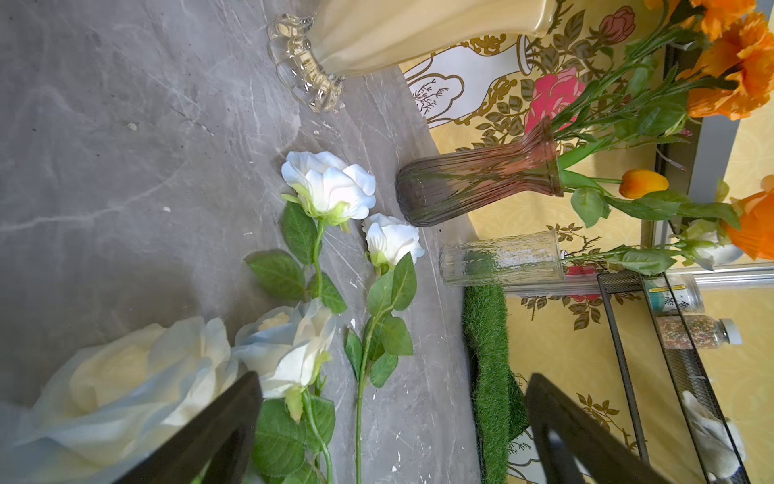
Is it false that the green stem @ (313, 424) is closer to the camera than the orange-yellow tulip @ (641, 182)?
no
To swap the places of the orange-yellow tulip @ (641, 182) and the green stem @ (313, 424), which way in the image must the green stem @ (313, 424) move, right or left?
right
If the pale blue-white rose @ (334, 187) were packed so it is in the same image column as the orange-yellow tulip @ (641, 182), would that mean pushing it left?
no
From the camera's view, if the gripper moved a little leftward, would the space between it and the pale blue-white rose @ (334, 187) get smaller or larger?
smaller
